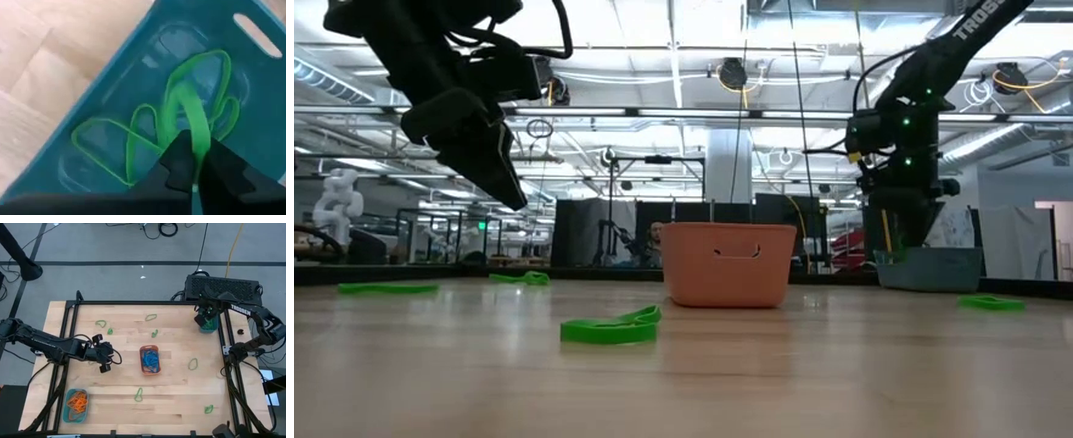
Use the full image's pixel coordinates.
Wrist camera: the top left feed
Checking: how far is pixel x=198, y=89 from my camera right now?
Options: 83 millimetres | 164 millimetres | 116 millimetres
164 millimetres
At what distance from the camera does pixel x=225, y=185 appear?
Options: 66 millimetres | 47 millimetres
66 millimetres
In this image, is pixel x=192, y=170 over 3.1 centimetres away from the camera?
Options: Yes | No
Yes
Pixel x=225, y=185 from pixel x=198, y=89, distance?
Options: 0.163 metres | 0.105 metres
0.105 metres
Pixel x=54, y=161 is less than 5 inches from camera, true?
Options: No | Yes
No
